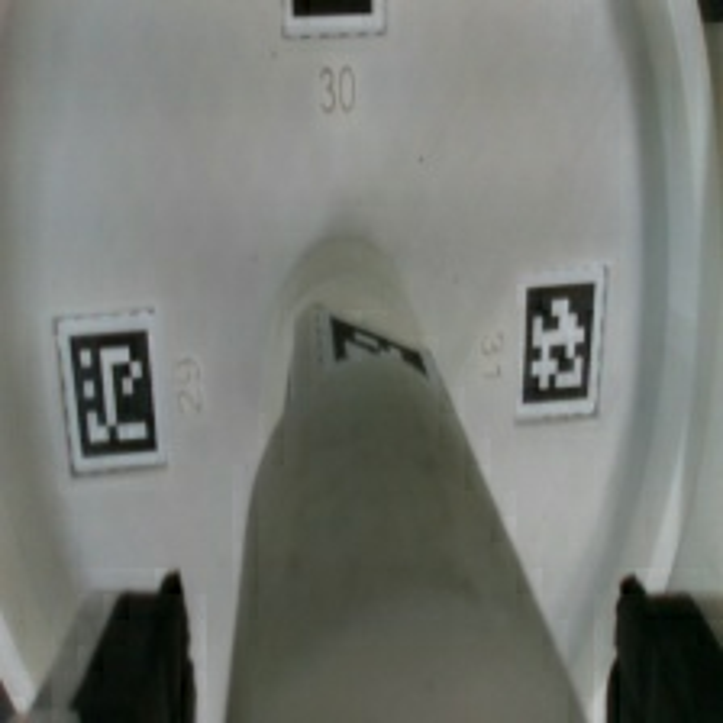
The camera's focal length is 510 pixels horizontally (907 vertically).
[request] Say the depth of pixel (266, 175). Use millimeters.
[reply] 131
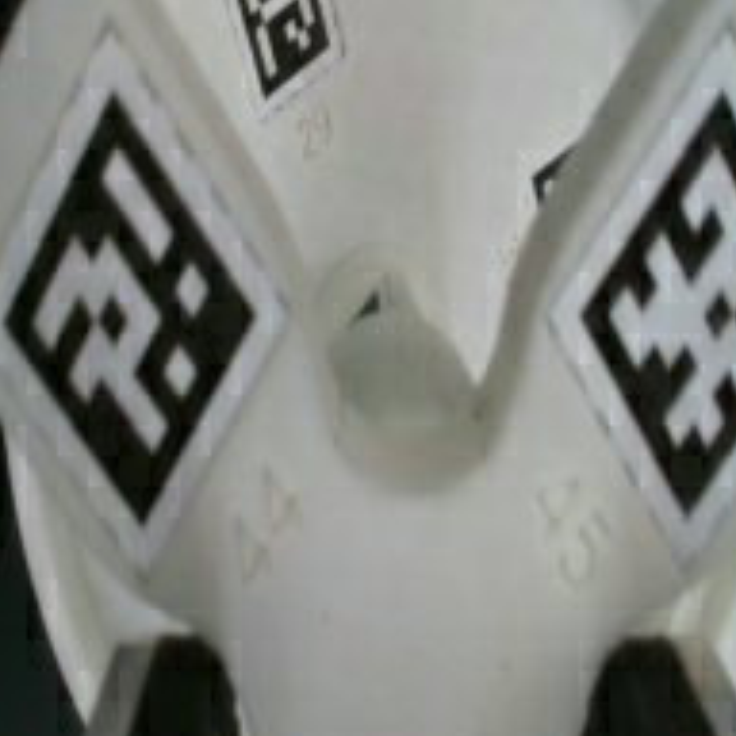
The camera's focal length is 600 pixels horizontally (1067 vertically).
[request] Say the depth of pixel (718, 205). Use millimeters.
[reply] 60
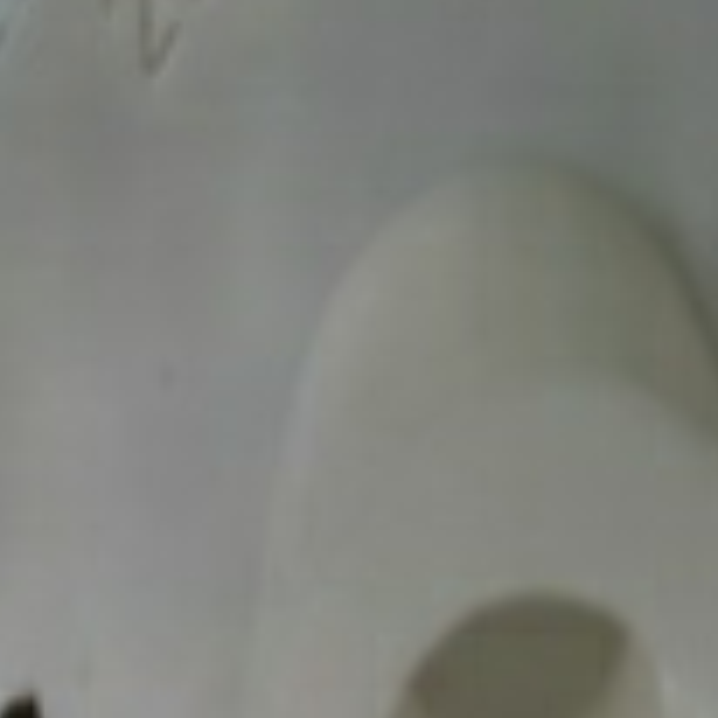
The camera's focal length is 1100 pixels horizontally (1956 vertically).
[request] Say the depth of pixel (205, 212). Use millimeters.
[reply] 96
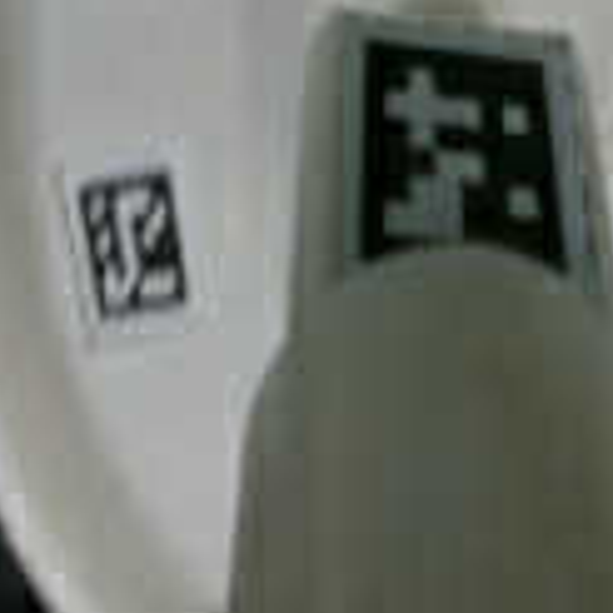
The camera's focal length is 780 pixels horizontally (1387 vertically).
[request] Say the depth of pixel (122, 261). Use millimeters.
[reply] 178
